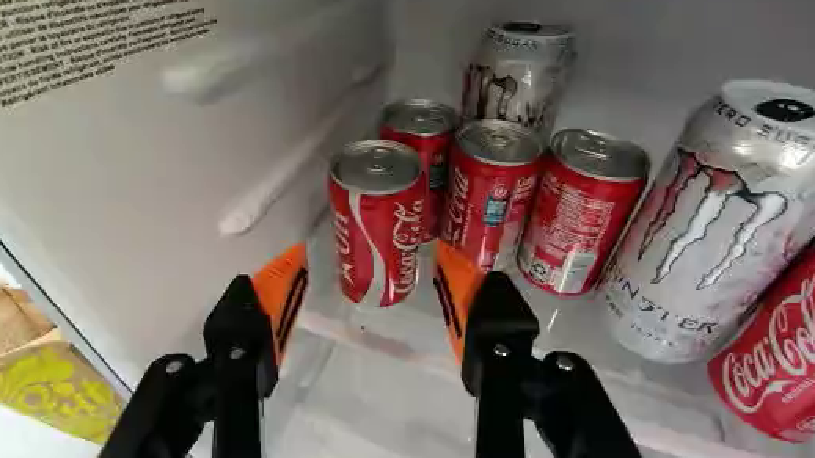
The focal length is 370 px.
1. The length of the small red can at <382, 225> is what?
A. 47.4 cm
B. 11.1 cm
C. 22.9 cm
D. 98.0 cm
B. 11.1 cm
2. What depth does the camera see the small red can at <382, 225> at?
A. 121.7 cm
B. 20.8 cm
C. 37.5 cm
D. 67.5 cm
B. 20.8 cm
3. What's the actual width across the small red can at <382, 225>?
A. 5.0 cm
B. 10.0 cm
A. 5.0 cm
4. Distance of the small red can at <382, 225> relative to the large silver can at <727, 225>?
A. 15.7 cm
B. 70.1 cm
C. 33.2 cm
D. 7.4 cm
A. 15.7 cm
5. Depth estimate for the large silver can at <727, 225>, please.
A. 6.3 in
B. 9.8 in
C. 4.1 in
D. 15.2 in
A. 6.3 in
